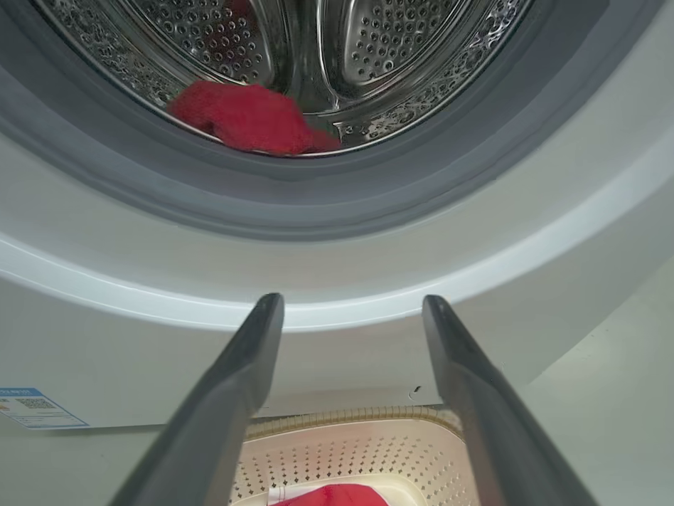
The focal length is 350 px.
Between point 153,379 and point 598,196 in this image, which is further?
point 153,379

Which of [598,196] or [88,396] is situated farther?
[88,396]

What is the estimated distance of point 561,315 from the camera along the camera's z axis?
0.29 meters

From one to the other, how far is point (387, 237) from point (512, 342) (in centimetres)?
18.4

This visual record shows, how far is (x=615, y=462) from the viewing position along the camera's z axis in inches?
15.83

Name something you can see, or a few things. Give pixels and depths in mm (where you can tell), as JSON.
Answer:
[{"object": "steel drum", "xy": [375, 40]}, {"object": "grey gasket", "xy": [303, 204], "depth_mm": 201}]

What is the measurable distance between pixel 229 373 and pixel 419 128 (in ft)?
0.61

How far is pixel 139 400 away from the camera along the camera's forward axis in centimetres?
33.1

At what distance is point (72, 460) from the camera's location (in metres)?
0.36

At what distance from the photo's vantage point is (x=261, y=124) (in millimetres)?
231

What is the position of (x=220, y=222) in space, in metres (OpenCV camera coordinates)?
(-0.067, -0.017, 0.205)

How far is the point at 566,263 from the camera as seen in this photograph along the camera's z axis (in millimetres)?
229

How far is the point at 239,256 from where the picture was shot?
0.745 feet

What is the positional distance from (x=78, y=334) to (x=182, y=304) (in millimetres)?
73

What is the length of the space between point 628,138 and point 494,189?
75 millimetres

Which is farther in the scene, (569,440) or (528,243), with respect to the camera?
(569,440)

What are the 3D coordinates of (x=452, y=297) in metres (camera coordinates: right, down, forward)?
(0.083, 0.032, 0.247)

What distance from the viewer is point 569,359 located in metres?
0.50
